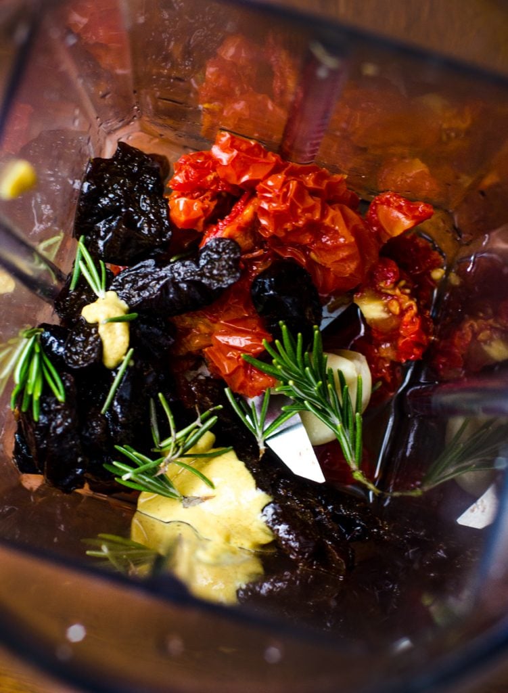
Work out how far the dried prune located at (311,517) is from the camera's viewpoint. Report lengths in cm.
The camera is 24.9 cm from the dried prune located at (311,517).
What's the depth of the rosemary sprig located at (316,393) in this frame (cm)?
Roughly 25.2 cm from the viewpoint.
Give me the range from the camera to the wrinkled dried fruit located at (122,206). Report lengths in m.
Estimated at 0.259 m.
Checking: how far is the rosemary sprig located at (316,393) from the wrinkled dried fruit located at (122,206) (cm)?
Around 7.7 cm, point to point.
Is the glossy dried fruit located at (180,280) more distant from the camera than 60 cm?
Nope
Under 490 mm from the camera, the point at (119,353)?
Yep
